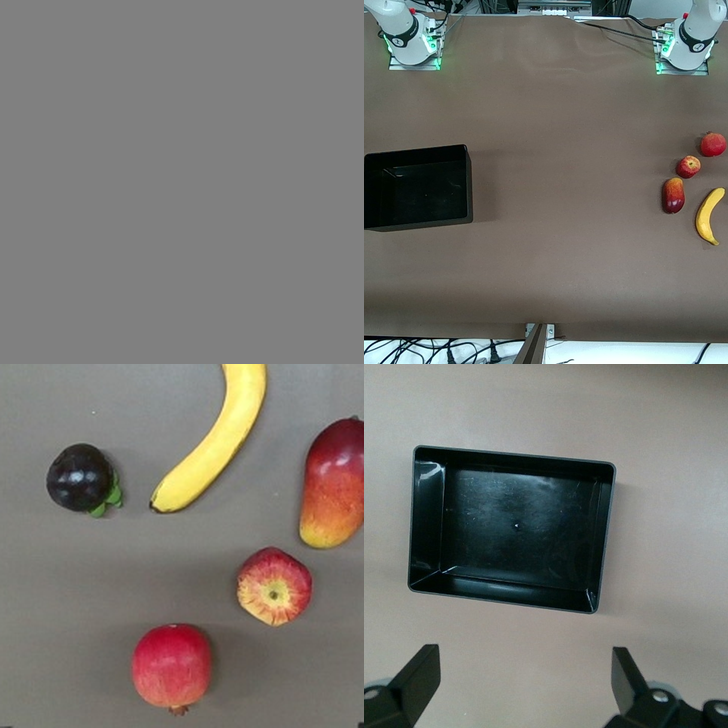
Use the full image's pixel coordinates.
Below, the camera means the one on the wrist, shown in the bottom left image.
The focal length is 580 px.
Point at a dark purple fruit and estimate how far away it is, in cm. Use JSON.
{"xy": [81, 478], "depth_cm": 51.9}
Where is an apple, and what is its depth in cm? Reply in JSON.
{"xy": [275, 585], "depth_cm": 51.9}
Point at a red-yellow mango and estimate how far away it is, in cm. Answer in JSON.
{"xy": [341, 482], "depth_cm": 50.4}
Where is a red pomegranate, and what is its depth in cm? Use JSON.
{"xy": [173, 667], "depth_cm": 53.3}
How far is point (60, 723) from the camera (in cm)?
61.3
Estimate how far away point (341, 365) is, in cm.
54.2
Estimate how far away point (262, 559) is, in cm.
52.7
